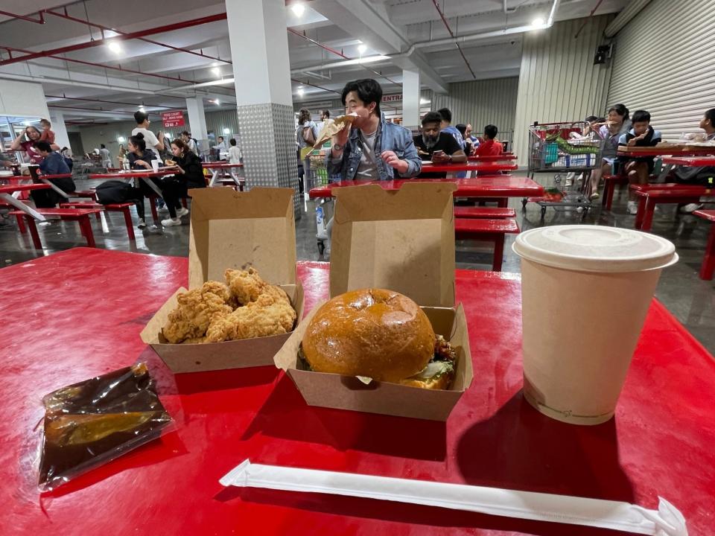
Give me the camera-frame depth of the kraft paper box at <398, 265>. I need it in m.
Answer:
Estimated at 0.382 meters.
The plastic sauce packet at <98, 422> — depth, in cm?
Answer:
27.1 centimeters.
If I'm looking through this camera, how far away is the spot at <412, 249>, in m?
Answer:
Its depth is about 0.378 meters.
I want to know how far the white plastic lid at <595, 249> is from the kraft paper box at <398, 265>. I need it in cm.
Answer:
Somewhere around 17.2 centimeters.
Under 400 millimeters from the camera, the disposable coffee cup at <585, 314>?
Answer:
Yep
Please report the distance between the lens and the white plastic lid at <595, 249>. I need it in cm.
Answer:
I'd estimate 23.9 centimeters.
